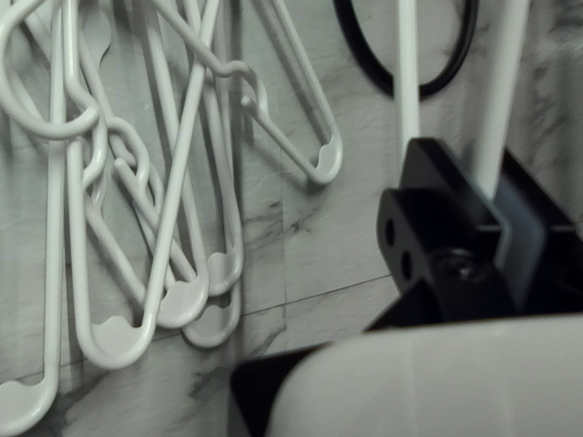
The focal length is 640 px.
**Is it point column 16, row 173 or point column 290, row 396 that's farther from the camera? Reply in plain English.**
Point column 16, row 173 is further.

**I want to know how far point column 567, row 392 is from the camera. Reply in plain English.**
2.9 inches from the camera.

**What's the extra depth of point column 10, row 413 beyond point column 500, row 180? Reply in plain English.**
About 3.5 inches further away.

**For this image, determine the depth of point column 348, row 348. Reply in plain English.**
Roughly 3.1 inches.

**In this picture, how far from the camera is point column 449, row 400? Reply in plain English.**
Close to 2.9 inches.

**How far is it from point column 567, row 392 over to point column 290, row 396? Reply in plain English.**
Looks like 1.1 inches.

